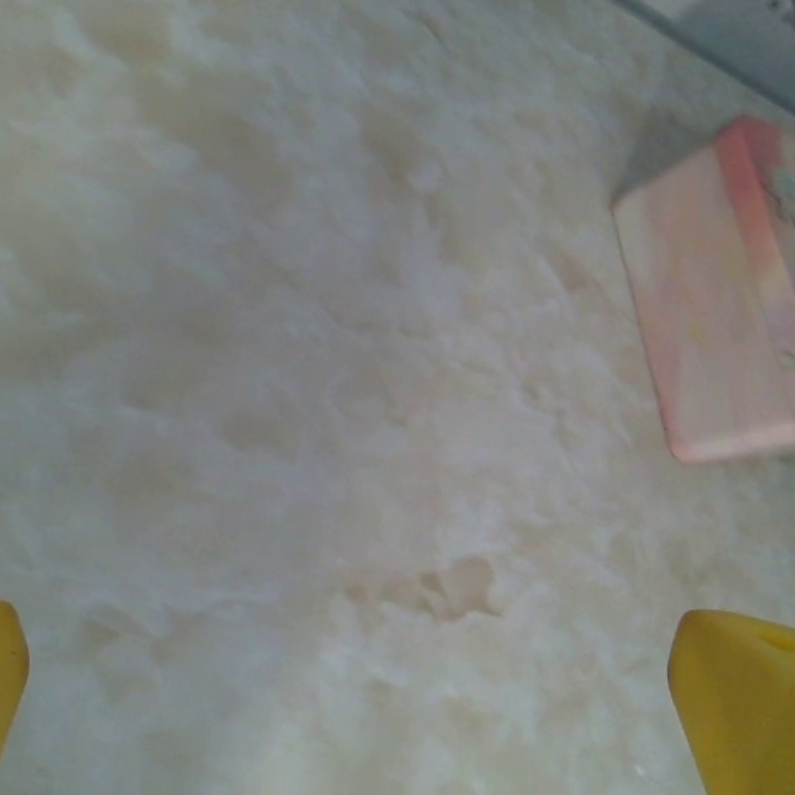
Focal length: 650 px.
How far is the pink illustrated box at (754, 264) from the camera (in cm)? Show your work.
Physical size ≈ 17.7 cm
Edges: (741, 118), (772, 453)
Apparent size = √((772 - 741)² + (453 - 118)²) = 336 px
Depth = focal length × physical size / apparent size = 650 × 17.7 / 336 = 34.2 cm
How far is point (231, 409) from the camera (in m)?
0.25
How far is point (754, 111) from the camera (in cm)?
55.4
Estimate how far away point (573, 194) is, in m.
0.40
